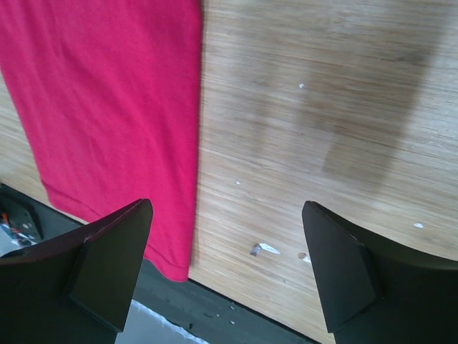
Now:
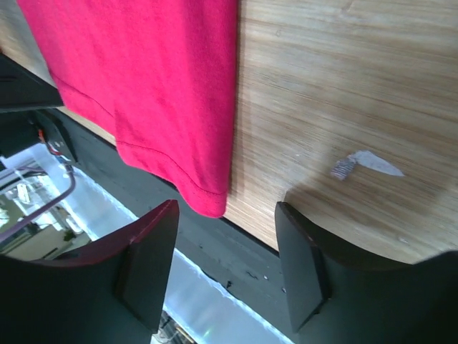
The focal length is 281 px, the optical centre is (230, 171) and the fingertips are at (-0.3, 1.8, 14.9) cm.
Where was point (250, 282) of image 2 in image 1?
[207, 320]
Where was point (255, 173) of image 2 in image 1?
[209, 251]
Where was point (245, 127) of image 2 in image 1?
[201, 227]
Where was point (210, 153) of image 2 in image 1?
[179, 245]
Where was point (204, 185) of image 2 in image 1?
[175, 263]
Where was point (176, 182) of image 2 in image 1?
[153, 260]
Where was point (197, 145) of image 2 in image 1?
[171, 240]
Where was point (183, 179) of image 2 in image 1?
[159, 258]
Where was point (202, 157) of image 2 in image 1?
[174, 247]
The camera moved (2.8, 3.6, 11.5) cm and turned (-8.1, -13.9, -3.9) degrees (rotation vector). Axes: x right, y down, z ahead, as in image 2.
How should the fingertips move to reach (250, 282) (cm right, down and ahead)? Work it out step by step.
Match in image 1: (207, 320)
Lens distortion: small, but the parallax is too slight for a reliable depth
Estimated depth ≈ 23.1 cm
Right of the camera = (x - centre x) * depth / focal length = (250 - 230) * 23.1 / 281 = 1.6 cm
Down from the camera = (y - centre y) * depth / focal length = (282 - 171) * 23.1 / 281 = 9.1 cm
Offset = (right, down, depth) - fingertips = (1.6, 9.1, 23.1) - (-0.3, 1.8, 14.9) = (1.9, 7.3, 8.2) cm
Is that point where the fingertips would close? no
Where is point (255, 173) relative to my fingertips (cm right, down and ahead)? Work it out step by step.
Match in image 1: (209, 251)
Lens distortion: small
Without the rotation = (209, 251) rotated by (8.1, 13.9, 3.9) degrees = (273, 211)
Disparity in y = 211 - 173 = 38 px
Pixels from centre = 211 - 171 = 40 px
Depth = (focal length * move down - pixels from centre * move ahead) / disparity = (281 * 3.6 - 40 * 11.5) / 38 = (1011.6 - 460) / 38 = 551.6 / 38 = 14.5 cm
Right of the camera = (x - centre x) * depth / focal length = (255 - 230) * 14.5 / 281 = 1.3 cm
Down from the camera = (y - centre y) * depth / focal length = (173 - 171) * 14.5 / 281 = 0.1 cm
Offset = (right, down, depth) - fingertips = (1.3, 0.1, 14.5) - (-0.3, 1.8, 14.9) = (1.6, -1.7, -0.4) cm
Is that point where the fingertips would close? maybe
